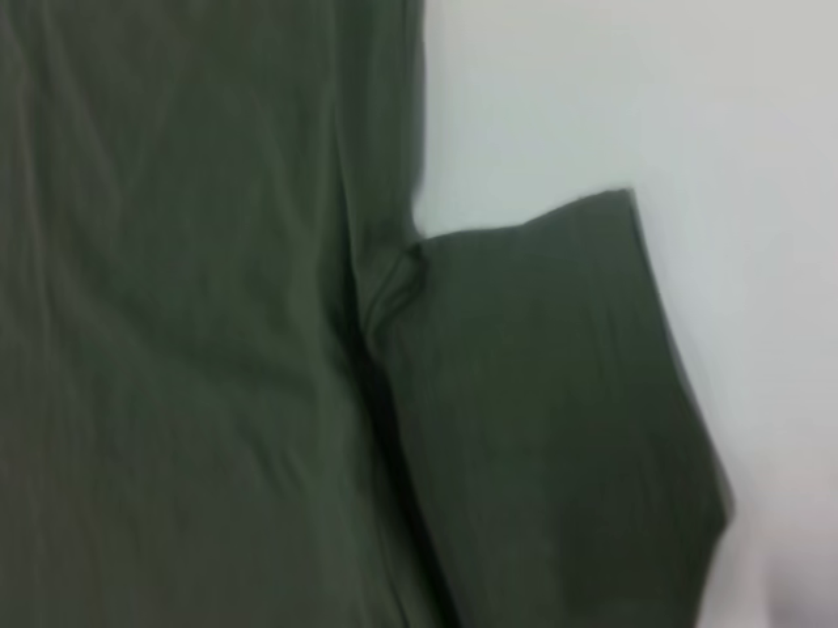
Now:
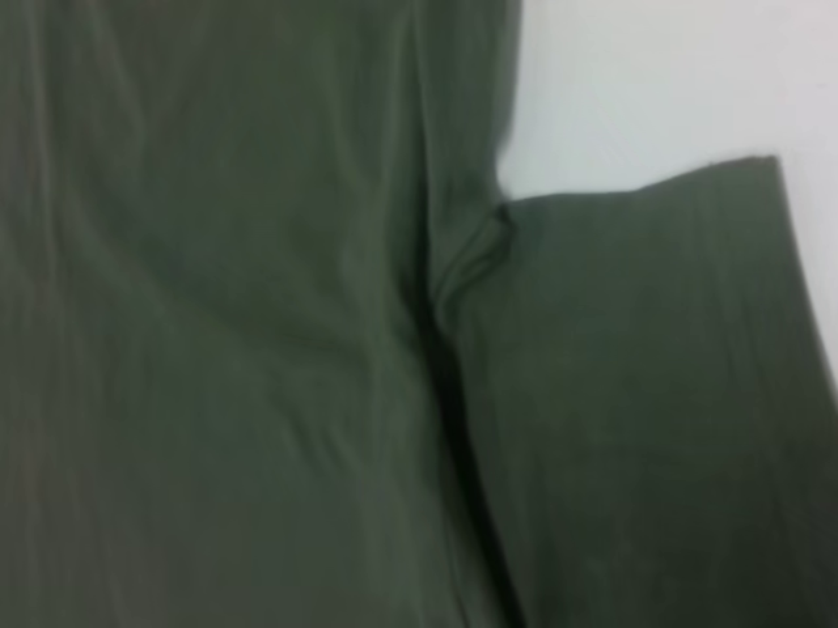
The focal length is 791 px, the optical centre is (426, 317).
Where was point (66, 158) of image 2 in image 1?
[53, 222]
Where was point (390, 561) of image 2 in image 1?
[339, 564]
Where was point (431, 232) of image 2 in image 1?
[355, 271]
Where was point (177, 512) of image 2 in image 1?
[160, 534]
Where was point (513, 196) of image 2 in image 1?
[427, 235]
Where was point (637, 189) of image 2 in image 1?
[522, 223]
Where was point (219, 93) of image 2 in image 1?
[180, 157]
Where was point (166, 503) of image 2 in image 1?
[150, 526]
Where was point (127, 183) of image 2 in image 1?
[106, 241]
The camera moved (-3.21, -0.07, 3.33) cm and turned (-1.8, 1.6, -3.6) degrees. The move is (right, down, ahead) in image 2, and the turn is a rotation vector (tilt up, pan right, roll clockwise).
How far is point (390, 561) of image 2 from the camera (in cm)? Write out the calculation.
Same point in image 1: (339, 564)
Lens distortion: small
Without the rotation = (339, 564) rotated by (1.8, -1.6, 3.6) degrees = (303, 531)
Shift in x = 303 − 390 = -87 px
Pixels from centre = 303 − 426 = -123 px
Depth = (focal length × move right − pixels from centre × move ahead) ÷ shift = (791 × (-3.21) − (-123) × 3.33) ÷ (-87) = (-2539.11 − (-409.59)) ÷ (-87) = -2129.52 ÷ (-87) = 24.5 cm
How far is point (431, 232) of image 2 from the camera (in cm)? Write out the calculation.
Same point in image 1: (355, 271)
Lens distortion: small
Without the rotation = (355, 271) rotated by (1.8, -1.6, 3.6) degrees = (336, 241)
Shift in x = 336 − 431 = -95 px
Pixels from centre = 336 − 426 = -90 px
Depth = (focal length × move right − pixels from centre × move ahead) ÷ shift = (791 × (-3.21) − (-90) × 3.33) ÷ (-95) = (-2539.11 − (-299.7)) ÷ (-95) = -2239.41 ÷ (-95) = 23.6 cm
